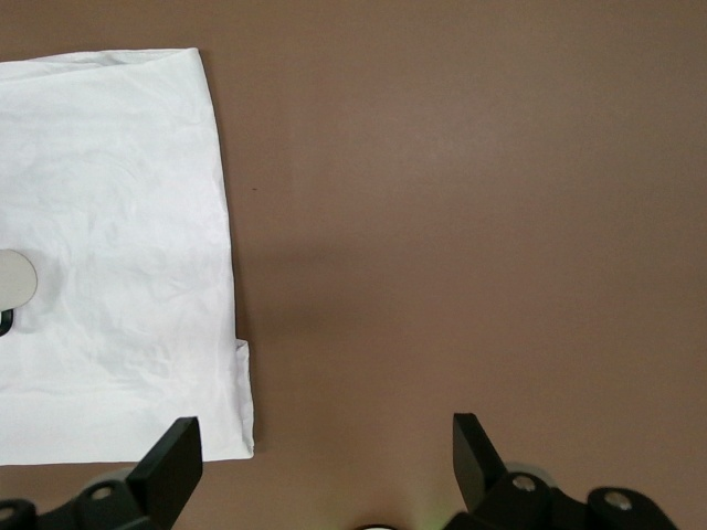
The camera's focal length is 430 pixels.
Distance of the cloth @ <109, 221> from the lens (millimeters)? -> 605 mm
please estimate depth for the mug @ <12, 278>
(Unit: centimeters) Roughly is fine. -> 57 cm
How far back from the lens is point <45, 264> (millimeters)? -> 612 mm
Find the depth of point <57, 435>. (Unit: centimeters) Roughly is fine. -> 65 cm
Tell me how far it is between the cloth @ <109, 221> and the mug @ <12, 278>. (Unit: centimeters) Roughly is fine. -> 14 cm
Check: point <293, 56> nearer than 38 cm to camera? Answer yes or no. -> no
